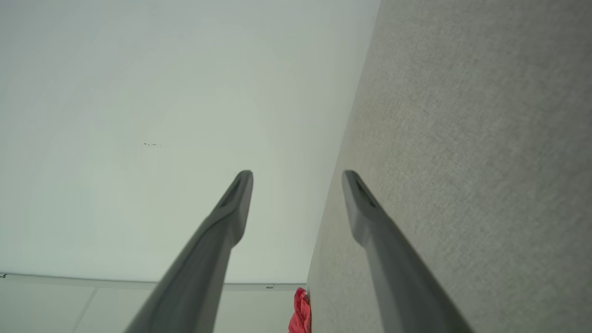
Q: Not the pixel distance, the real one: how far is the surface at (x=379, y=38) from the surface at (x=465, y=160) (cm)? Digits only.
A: 23.8
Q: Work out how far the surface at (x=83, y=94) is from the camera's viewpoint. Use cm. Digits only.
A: 58.0
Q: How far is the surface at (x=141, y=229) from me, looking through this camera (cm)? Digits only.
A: 86.6
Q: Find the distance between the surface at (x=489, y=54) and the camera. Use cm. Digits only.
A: 14.0
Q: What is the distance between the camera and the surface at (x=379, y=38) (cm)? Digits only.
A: 31.4
